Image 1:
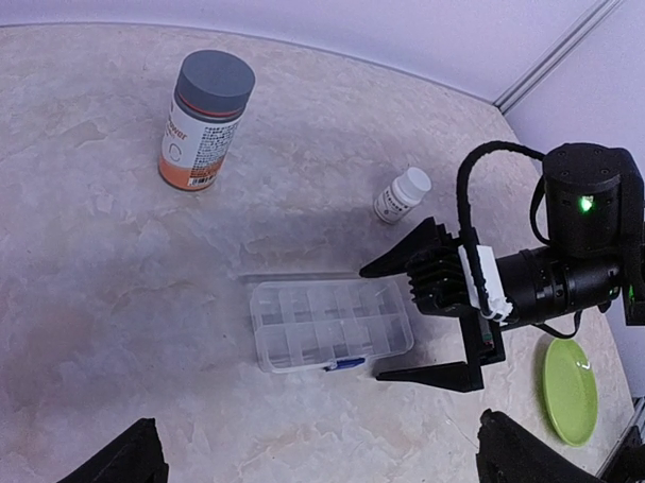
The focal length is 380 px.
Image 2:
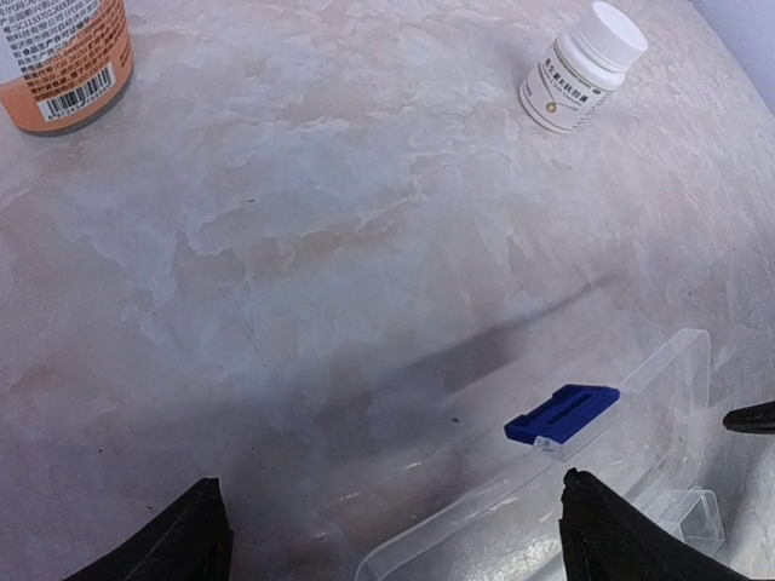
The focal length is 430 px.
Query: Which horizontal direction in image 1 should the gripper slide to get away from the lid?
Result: Right
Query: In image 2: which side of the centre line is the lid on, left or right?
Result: Right
